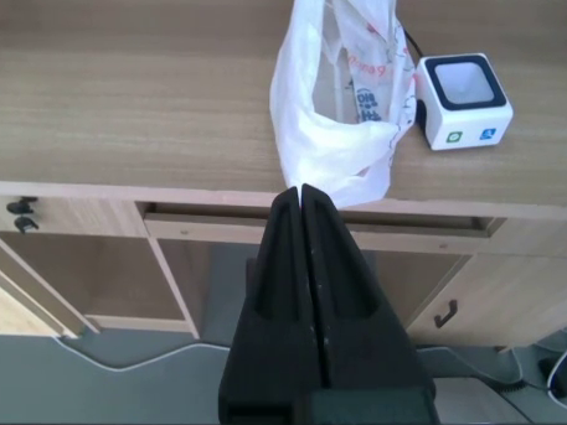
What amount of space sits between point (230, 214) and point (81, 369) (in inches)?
29.27

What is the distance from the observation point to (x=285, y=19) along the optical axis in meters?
0.73

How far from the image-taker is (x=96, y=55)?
64.9cm

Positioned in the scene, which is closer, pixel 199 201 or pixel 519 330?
pixel 199 201

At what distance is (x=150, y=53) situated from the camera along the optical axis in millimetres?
656

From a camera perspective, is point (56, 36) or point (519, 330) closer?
point (56, 36)

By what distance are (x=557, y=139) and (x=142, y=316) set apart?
90.6cm

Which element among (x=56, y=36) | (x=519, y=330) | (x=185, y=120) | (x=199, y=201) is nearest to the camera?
(x=199, y=201)

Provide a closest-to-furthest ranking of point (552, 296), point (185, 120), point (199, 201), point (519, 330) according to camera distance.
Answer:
1. point (199, 201)
2. point (185, 120)
3. point (552, 296)
4. point (519, 330)

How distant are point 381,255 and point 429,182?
0.64 m

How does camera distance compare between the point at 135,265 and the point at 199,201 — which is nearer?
the point at 199,201

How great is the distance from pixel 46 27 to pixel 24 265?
43.0 cm

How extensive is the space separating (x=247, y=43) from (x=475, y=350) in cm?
97.5

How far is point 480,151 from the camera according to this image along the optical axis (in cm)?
56.9

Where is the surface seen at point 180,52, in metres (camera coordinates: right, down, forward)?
(-0.167, -0.257, 0.662)

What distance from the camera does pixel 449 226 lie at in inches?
24.75

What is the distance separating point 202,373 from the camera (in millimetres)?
1054

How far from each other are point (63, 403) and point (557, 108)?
118.7 centimetres

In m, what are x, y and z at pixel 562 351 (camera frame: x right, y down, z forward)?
(0.741, 0.371, 1.149)

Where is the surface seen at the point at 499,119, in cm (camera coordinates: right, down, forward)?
(26.9, -11.6, 53.9)

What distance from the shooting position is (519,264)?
0.69 meters

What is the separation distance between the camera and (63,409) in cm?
98.2

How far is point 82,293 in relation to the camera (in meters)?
0.98
